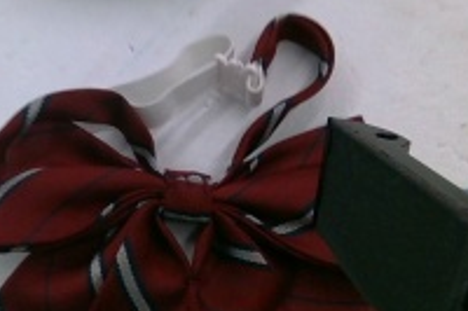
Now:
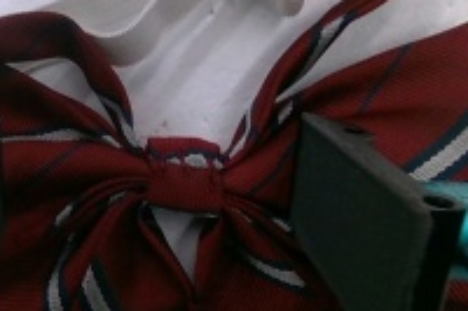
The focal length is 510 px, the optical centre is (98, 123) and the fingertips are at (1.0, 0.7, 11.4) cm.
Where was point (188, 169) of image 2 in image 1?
[190, 184]
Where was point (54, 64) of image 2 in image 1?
[104, 129]
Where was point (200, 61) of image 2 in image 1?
[198, 134]
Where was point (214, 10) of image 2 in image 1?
[207, 104]
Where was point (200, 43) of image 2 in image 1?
[198, 123]
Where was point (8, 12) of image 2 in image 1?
[81, 87]
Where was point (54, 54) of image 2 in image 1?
[106, 120]
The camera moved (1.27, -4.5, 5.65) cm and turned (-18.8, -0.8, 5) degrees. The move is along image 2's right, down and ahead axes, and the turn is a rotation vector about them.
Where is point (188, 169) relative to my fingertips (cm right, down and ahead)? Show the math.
Match in image 1: (190, 184)
Lens distortion: small
Without the rotation = (190, 184) rotated by (18.8, 0.8, -5) degrees = (197, 6)
Shift in y = 6 - 169 = -163 px
Pixels from centre = 6 - 123 = -117 px
Depth = (focal length · move down - pixels from centre · move ahead) / shift = (510 · (-4.5) - (-117) · 5.65) / (-163) = (-2295 - (-661.05)) / (-163) = -1633.95 / (-163) = 10.0 cm
Right of the camera = (x - centre x) · depth / focal length = (188 - 98) · 10.0 / 510 = 1.8 cm
Down from the camera = (y - centre y) · depth / focal length = (169 - 123) · 10.0 / 510 = 0.9 cm
Offset = (right, down, depth) - fingertips = (1.8, 0.9, 10.0) - (1.0, 0.7, 11.4) = (0.8, 0.2, -1.4) cm
Would closing now pinch that exact spot? yes
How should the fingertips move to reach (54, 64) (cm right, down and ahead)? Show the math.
Match in image 1: (104, 129)
Lens distortion: small
Without the rotation = (104, 129) rotated by (18.8, 0.8, -5) degrees = (105, -45)
Shift in y = -45 - 64 = -109 px
Pixels from centre = -45 - 123 = -168 px
Depth = (focal length · move down - pixels from centre · move ahead) / shift = (510 · (-4.5) - (-168) · 5.65) / (-109) = (-2295 - (-949.2)) / (-109) = -1345.8 / (-109) = 12.3 cm
Right of the camera = (x - centre x) · depth / focal length = (54 - 98) · 12.3 / 510 = -1.1 cm
Down from the camera = (y - centre y) · depth / focal length = (64 - 123) · 12.3 / 510 = -1.4 cm
Offset = (right, down, depth) - fingertips = (-1.1, -1.4, 12.3) - (1.0, 0.7, 11.4) = (-2.1, -2.1, 0.9) cm
Would closing now pinch that exact spot? no
